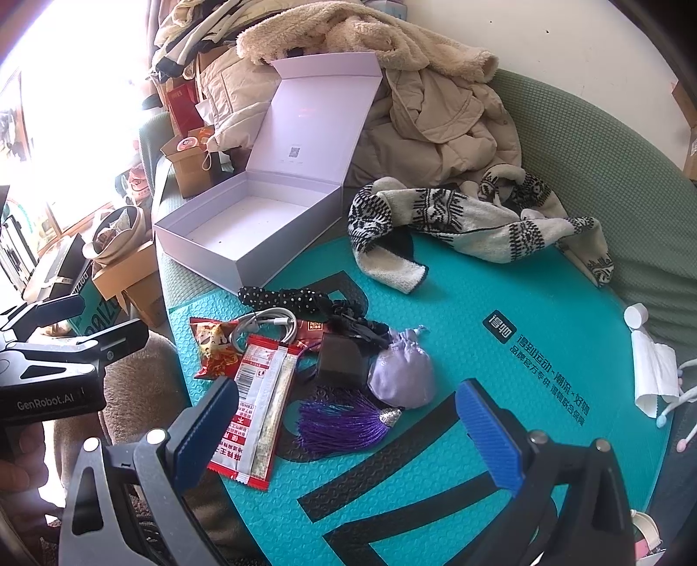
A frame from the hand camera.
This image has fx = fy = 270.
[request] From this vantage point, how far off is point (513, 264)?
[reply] Looks like 0.366m.
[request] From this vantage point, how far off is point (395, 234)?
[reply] Looks like 0.383m.
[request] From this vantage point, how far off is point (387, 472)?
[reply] Looks like 0.190m.
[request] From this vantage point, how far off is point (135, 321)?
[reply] Looks like 0.126m.
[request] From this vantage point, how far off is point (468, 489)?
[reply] Looks like 0.173m.
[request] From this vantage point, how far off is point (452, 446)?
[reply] Looks like 0.201m.
